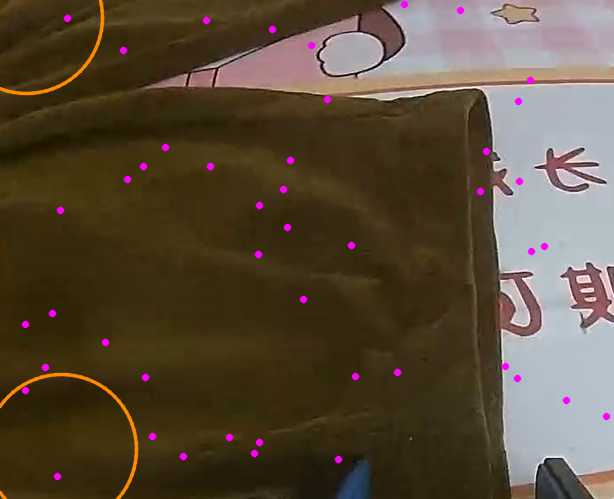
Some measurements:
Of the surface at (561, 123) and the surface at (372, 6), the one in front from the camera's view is the surface at (561, 123).
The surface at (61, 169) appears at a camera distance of 26.5 centimetres.
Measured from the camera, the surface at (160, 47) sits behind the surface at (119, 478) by 16.8 centimetres.
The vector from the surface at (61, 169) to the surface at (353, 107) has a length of 12.2 centimetres.
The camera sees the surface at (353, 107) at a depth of 25.8 centimetres.
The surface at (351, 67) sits 30.9 centimetres from the camera.
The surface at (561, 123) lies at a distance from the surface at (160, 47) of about 19.7 centimetres.
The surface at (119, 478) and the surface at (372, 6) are 28.6 centimetres apart.
